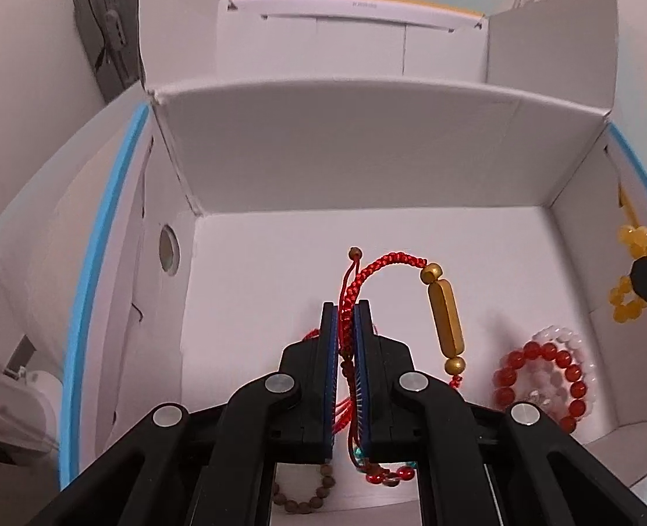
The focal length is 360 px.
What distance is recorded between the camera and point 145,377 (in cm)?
17.0

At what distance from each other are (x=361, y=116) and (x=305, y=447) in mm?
192

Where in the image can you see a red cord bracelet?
(381, 264)

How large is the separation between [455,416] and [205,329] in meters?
0.206

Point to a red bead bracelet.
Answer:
(539, 384)

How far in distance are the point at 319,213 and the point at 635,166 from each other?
0.255 metres

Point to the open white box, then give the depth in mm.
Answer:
(370, 139), 224 mm

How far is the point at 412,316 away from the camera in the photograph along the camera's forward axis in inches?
9.67

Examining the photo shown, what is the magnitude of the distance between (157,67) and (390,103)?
0.495 ft

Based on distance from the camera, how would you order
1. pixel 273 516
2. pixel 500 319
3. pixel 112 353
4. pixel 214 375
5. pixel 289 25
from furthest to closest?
pixel 289 25
pixel 500 319
pixel 214 375
pixel 273 516
pixel 112 353

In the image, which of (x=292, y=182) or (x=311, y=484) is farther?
(x=292, y=182)

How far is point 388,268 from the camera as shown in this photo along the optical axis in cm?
26.4

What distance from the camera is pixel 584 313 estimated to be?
24.4cm

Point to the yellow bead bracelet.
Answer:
(637, 244)

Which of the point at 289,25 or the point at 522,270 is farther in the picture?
the point at 289,25

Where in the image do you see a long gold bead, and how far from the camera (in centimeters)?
(447, 317), 11.9 centimeters

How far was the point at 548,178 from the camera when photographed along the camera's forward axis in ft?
0.854

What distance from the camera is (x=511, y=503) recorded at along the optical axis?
49mm

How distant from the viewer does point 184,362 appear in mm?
227

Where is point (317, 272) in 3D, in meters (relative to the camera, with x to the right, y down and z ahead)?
(-0.004, 0.007, 0.261)

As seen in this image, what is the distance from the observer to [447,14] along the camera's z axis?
35.0 centimetres

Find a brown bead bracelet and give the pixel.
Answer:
[303, 500]

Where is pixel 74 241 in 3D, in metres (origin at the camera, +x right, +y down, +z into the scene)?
(-0.228, -0.014, 0.268)
